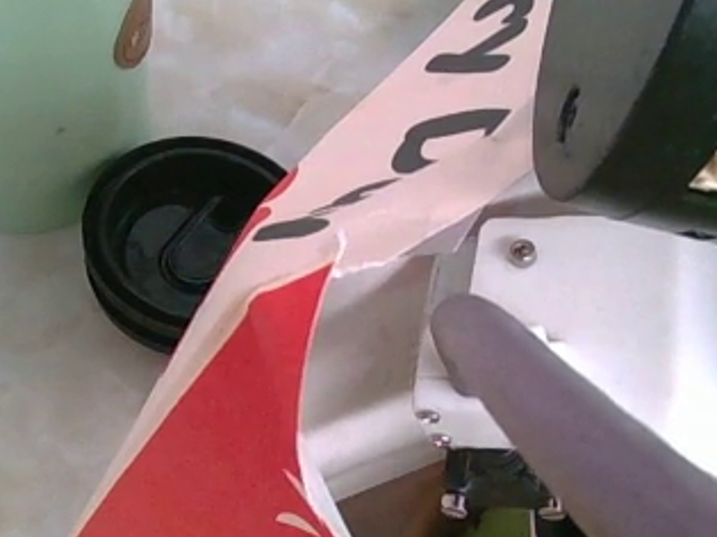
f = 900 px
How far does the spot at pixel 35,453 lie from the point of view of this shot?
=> 32.5 cm
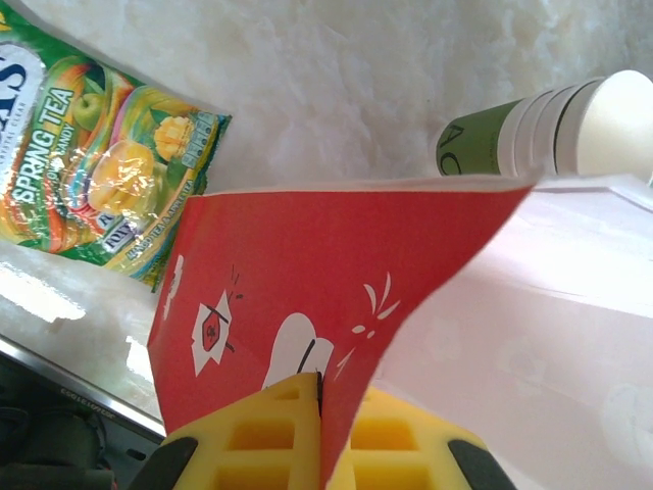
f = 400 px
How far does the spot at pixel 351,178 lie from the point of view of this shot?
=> 35.6 cm
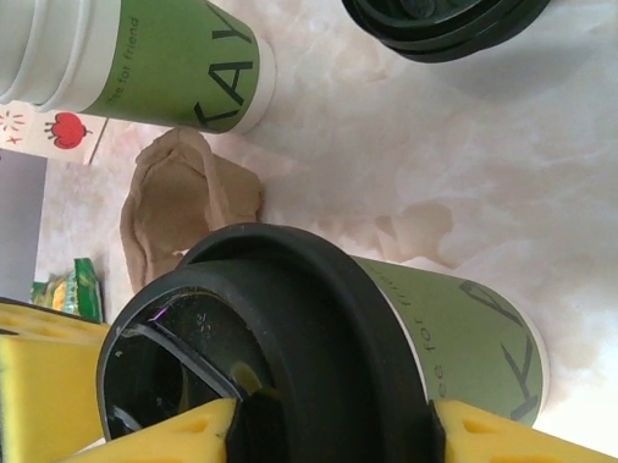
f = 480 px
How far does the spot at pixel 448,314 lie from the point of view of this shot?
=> 11.8 cm
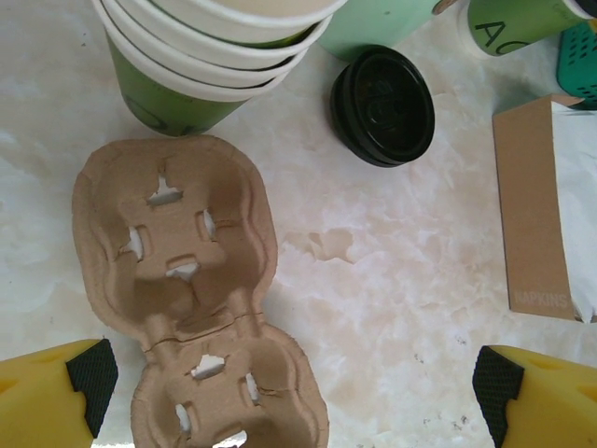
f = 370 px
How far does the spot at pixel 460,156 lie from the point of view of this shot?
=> 35.7 cm
